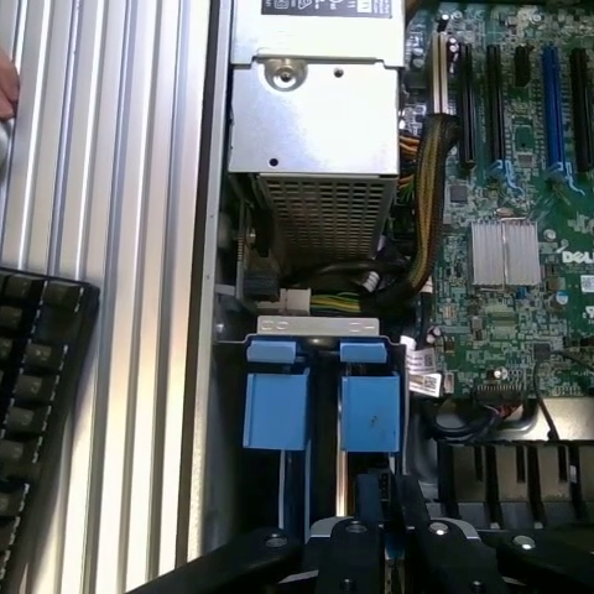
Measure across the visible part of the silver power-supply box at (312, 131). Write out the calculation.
Real size ≈ 6.1 cm
Edge pixels: (231, 130), (398, 134)
Size in the image = √((398 - 231)² + (134 - 130)²) = 167 px
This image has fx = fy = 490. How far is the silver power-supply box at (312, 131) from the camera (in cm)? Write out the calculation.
Depth = focal length · real size / size in the image = 490 · 6.1 / 167 = 17.9 cm
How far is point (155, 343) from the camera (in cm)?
33.3
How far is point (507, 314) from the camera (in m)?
0.316
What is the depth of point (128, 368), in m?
0.330
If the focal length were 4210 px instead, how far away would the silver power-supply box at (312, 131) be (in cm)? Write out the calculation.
Depth = focal length · real size / size in the image = 4210 · 6.1 / 167 = 153.8 cm
